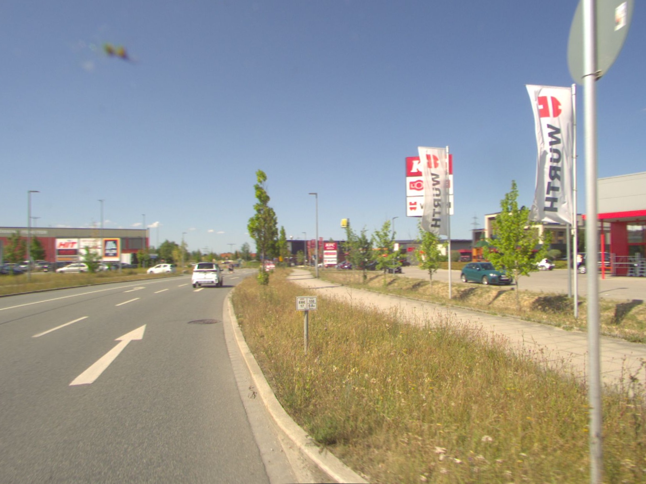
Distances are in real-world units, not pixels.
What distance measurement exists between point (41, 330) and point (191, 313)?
348cm

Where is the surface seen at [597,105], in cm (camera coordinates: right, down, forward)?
(155, -74, 222)

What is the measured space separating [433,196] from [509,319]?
396 inches

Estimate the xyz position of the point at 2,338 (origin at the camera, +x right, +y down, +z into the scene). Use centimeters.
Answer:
(-607, 177, 760)

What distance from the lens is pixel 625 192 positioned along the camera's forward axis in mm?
26000

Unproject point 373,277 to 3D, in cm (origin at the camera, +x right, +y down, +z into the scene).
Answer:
(577, 392, 4528)

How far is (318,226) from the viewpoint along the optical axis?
3485 centimetres

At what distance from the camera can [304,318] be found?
850 centimetres

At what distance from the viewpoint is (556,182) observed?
448 inches

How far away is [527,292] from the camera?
19.6 metres

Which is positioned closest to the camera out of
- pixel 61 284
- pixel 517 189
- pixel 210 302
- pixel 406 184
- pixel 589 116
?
pixel 589 116

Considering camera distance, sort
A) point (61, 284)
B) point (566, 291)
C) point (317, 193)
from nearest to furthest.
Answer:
point (566, 291) < point (61, 284) < point (317, 193)

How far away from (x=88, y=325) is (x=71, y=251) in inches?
1939

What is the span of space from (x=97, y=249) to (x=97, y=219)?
4.30 m

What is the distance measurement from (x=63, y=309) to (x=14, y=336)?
14.8 ft

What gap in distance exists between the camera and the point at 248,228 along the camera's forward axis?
61.6 ft

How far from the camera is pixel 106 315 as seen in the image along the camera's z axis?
1074 centimetres

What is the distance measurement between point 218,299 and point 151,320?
558 centimetres

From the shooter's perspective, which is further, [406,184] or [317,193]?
[406,184]

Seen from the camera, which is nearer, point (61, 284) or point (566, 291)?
point (566, 291)

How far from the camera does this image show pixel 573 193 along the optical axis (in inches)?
457

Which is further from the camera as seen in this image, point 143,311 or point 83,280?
point 83,280

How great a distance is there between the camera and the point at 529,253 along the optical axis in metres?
14.4
